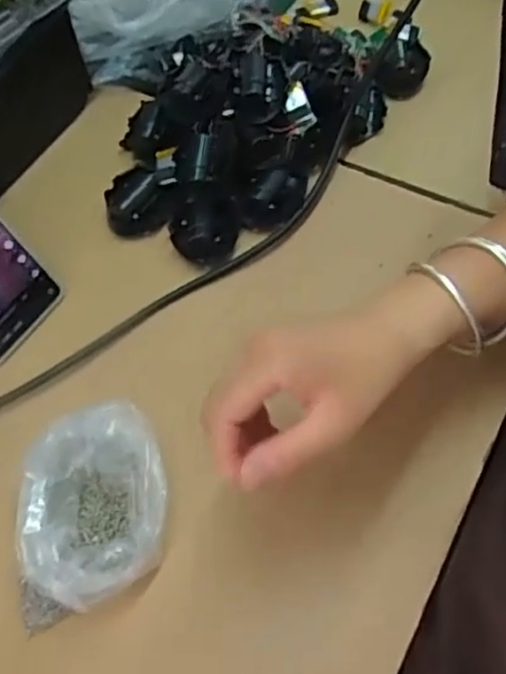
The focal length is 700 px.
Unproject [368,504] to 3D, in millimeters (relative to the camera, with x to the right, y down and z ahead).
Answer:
(80, 115, 481)

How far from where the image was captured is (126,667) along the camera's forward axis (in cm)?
44.5

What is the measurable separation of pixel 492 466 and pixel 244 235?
10.13 inches

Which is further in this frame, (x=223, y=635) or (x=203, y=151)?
(x=203, y=151)

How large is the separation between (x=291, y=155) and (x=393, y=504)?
0.28 meters

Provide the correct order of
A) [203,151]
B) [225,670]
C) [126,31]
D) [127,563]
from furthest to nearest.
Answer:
[126,31]
[203,151]
[225,670]
[127,563]

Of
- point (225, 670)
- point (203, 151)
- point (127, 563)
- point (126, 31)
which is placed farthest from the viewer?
point (126, 31)

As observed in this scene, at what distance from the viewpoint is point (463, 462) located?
0.47 meters

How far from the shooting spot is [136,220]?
554mm

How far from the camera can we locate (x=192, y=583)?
47.1 cm

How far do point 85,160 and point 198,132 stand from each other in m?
0.12

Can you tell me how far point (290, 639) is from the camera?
459mm

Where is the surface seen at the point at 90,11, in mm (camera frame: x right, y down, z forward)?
(-137, -277, 603)

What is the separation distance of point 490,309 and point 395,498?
15.7 cm

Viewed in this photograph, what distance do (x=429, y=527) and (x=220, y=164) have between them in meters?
0.31

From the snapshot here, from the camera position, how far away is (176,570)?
0.47 m

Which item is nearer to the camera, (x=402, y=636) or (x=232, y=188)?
(x=402, y=636)

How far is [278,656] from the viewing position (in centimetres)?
45.7

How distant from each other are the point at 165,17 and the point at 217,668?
51.4 cm

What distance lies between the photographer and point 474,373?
459mm

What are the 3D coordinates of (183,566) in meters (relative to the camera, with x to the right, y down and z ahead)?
(-0.046, 0.153, 0.472)

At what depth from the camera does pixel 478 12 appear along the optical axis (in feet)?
2.34
